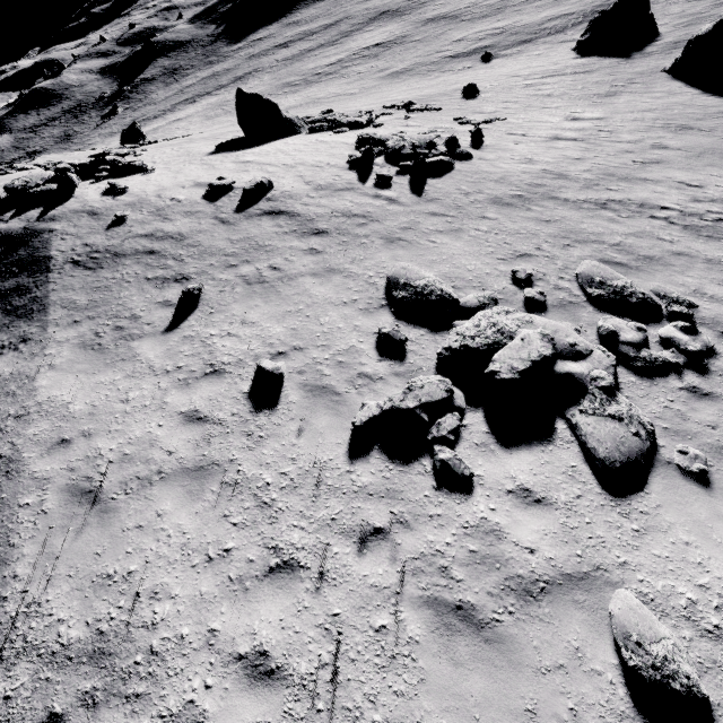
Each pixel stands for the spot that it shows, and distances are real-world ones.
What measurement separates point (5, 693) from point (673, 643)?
7937 millimetres

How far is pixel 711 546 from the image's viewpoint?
507cm

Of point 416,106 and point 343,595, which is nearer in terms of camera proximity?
point 343,595

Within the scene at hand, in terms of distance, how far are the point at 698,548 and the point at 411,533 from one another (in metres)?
3.98

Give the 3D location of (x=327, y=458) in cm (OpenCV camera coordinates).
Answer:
(-58, 163, 611)

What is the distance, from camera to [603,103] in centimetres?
1908

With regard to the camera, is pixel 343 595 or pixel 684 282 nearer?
pixel 343 595

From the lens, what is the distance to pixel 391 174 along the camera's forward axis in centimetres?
1352

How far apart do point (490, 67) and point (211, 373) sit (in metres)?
38.0

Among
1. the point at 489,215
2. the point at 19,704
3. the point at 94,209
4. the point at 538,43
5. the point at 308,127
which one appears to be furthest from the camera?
the point at 538,43

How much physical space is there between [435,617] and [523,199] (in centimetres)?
1241

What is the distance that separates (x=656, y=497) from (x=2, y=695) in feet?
29.7

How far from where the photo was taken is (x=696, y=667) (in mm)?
4191

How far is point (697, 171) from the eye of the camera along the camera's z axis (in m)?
12.8

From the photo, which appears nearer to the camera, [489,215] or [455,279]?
[455,279]

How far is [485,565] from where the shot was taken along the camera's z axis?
4.93 meters

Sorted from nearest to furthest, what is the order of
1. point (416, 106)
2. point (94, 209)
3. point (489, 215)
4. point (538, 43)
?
1. point (489, 215)
2. point (94, 209)
3. point (416, 106)
4. point (538, 43)

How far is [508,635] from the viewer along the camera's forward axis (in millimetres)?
4414

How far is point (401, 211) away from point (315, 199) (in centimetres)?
321

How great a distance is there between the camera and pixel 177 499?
5.79 meters

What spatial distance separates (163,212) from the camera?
1288 centimetres

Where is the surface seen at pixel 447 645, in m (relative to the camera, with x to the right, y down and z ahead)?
(1.04, 3.44, 4.37)

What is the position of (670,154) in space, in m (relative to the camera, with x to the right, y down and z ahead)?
(11.83, -7.93, 13.84)
